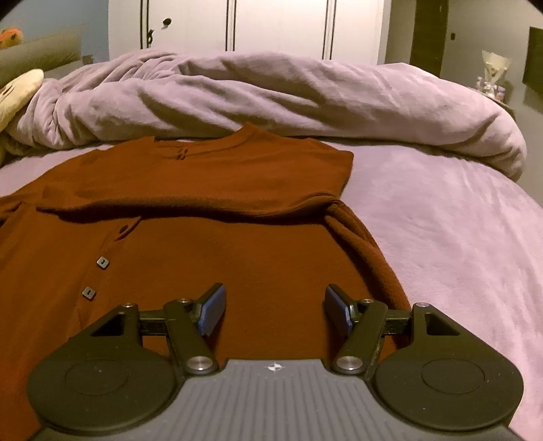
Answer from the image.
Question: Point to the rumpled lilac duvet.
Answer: (271,98)

